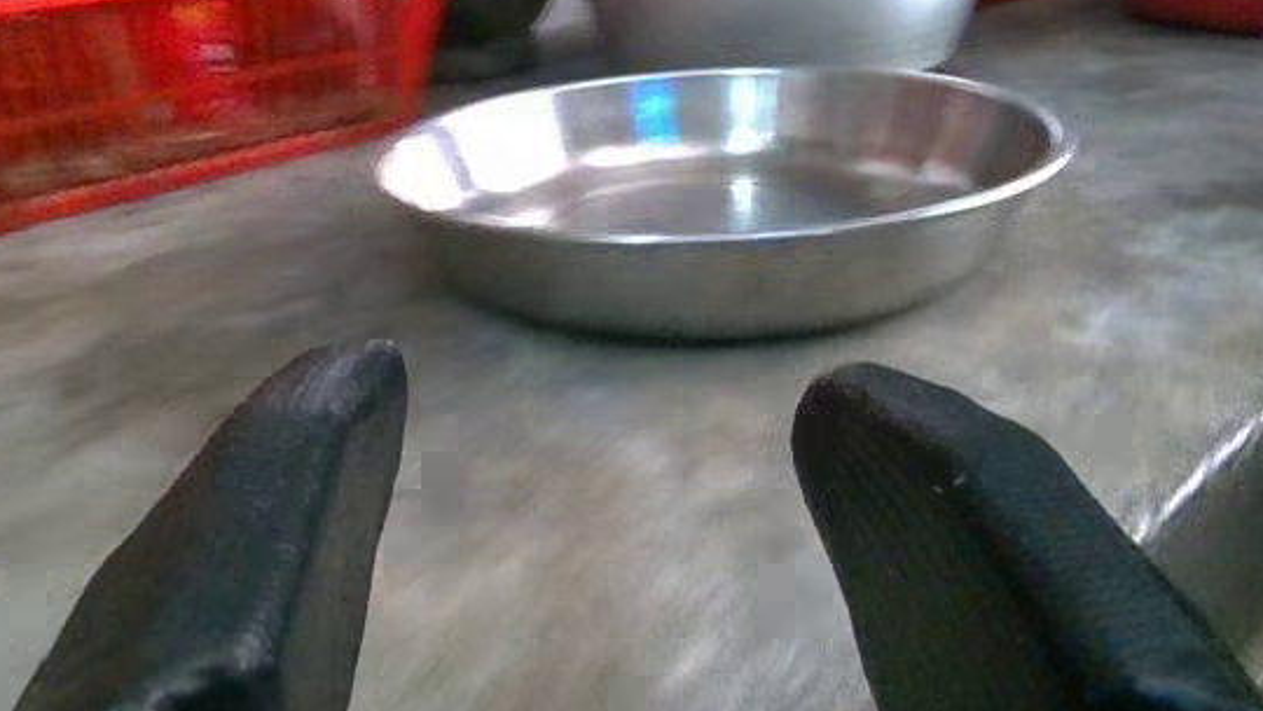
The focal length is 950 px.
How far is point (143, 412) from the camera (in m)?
0.219
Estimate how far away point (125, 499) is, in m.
0.187
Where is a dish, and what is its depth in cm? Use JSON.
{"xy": [719, 197], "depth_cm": 30.4}
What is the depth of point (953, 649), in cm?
7.1
